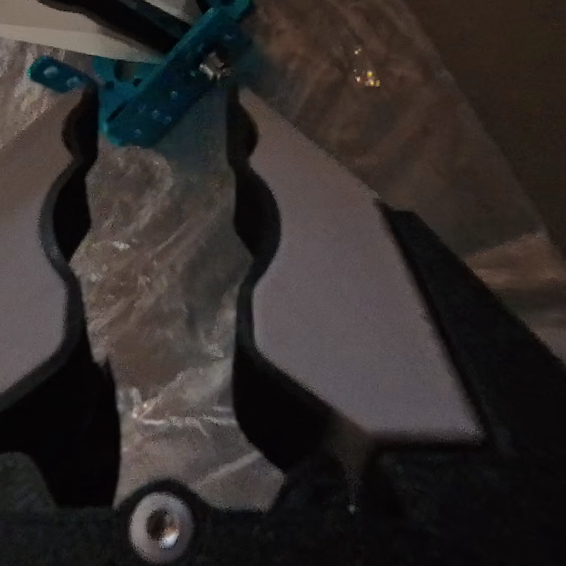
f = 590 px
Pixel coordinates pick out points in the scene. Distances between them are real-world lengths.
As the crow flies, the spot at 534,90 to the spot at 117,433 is 5.2 inches.
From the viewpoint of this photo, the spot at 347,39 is 5.7 inches away.
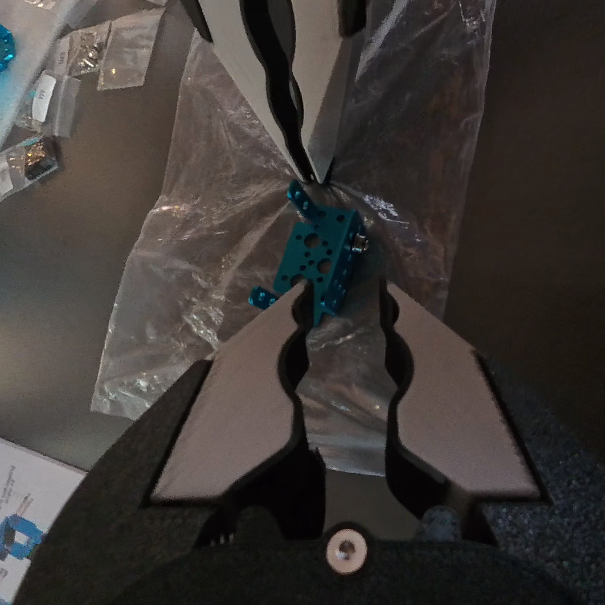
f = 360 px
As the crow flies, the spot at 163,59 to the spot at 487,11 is 7.8 inches.
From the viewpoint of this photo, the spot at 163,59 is 10.1 inches away.
